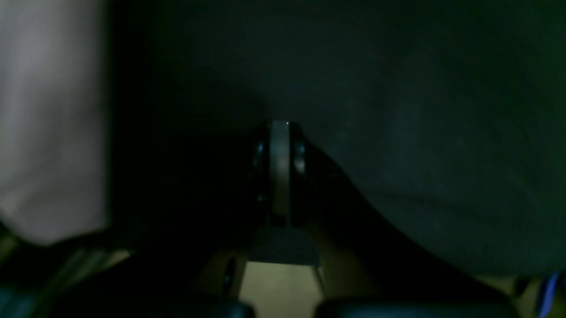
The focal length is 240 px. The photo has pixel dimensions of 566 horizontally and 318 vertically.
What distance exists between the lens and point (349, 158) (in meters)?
0.14

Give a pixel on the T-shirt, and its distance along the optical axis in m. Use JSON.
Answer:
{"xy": [48, 119], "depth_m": 0.106}

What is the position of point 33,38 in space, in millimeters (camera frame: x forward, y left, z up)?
(95, 101, 49)

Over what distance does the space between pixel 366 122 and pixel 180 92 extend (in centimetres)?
9.6

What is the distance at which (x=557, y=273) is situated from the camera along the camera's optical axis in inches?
7.72

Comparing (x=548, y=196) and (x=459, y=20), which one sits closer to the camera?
(x=459, y=20)

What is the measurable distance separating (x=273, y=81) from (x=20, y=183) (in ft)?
0.42

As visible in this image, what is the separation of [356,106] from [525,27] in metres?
0.11

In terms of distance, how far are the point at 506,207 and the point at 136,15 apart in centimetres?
24.4

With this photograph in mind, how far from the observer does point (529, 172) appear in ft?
0.53

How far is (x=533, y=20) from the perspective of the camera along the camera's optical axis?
13.2 cm

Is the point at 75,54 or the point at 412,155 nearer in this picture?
the point at 75,54

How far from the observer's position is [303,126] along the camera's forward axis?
12.7cm

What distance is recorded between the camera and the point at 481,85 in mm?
137

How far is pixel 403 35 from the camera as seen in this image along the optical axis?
12.2 centimetres

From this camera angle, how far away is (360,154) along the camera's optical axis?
13.7 cm

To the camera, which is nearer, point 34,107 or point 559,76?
point 34,107

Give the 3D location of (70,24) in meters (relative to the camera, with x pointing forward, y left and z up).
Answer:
(0.096, 0.086, 0.055)
